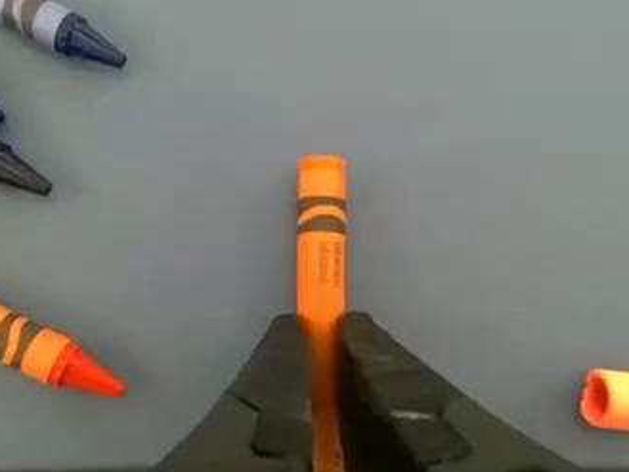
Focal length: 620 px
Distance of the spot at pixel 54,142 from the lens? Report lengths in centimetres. About 11.2cm
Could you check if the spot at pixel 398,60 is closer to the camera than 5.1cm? No
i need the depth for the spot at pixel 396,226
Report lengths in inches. About 4.6in
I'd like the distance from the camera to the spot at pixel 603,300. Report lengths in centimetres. About 12.1cm
